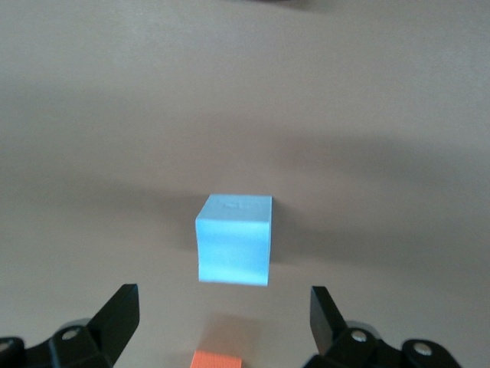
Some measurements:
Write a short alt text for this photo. A light blue block sits on a plain grey surface in front of two black gripper fingers, with part of an orange object at the bottom edge.
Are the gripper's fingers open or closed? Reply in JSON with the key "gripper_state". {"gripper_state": "open"}
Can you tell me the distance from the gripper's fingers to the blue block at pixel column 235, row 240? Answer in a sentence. It measures 0.082 m.
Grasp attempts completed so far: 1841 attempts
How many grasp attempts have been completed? 1841 attempts
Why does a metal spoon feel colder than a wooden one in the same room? Metal conducts heat away from your hand faster than wood does.
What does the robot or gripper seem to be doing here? Picking up or moving blocks
